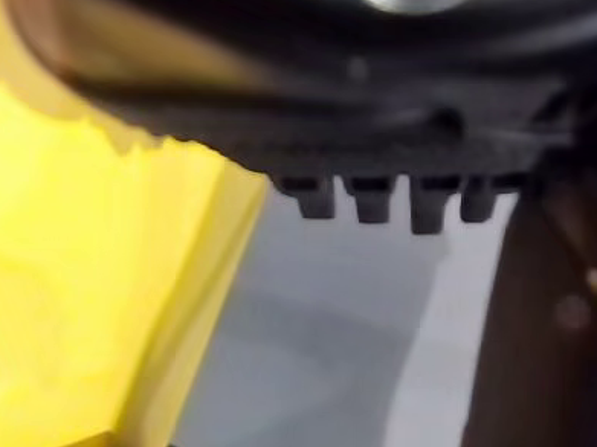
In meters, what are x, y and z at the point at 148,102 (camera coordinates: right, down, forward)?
(-0.017, -0.014, 0.060)

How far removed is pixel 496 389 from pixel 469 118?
38mm

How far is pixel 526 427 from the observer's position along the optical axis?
0.053m

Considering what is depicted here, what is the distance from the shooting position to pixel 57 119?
0.123 m

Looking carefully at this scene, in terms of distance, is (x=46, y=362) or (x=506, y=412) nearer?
(x=506, y=412)

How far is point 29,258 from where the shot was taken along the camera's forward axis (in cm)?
12.9

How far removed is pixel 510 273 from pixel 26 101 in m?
0.101

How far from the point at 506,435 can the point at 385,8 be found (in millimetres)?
55

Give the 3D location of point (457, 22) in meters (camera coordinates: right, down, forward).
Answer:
(0.016, -0.020, 0.046)

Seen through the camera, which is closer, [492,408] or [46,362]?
[492,408]

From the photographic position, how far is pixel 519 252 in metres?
0.058

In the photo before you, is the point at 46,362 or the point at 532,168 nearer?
the point at 532,168

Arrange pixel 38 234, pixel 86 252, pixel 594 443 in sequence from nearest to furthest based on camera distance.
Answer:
pixel 594 443 < pixel 38 234 < pixel 86 252

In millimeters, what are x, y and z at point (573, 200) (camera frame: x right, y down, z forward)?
(32, -3, 48)

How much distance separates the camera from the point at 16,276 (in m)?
0.131

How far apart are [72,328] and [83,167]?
0.076 metres

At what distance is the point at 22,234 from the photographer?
12.1 cm

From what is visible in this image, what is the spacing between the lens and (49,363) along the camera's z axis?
163mm

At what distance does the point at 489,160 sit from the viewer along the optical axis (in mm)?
61

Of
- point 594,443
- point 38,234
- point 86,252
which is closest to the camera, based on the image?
point 594,443

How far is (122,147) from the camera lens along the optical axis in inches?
7.47

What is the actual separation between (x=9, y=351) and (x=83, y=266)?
0.106 ft

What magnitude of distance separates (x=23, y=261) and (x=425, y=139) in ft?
0.361
